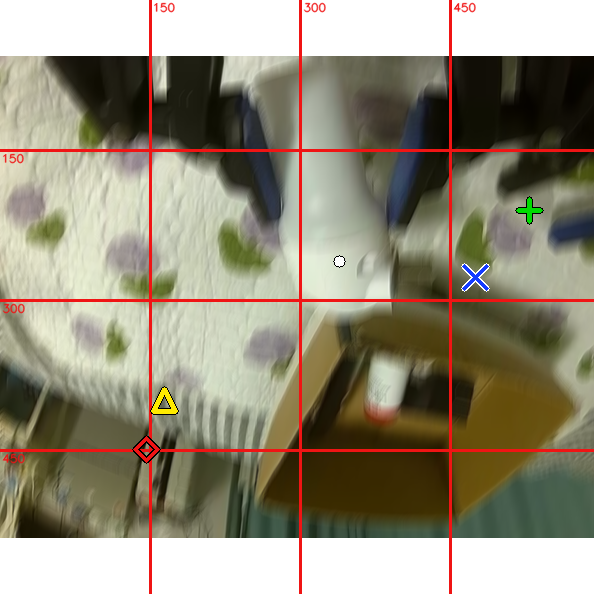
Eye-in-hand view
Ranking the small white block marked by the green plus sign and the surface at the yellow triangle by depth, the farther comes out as the surface at the yellow triangle.
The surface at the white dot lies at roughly 0.112 m from the camera.
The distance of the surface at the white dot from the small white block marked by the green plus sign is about 0.174 m.
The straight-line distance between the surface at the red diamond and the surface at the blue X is 1.656 m.
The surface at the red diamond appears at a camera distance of 1.363 m.
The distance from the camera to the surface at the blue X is 0.238 m.
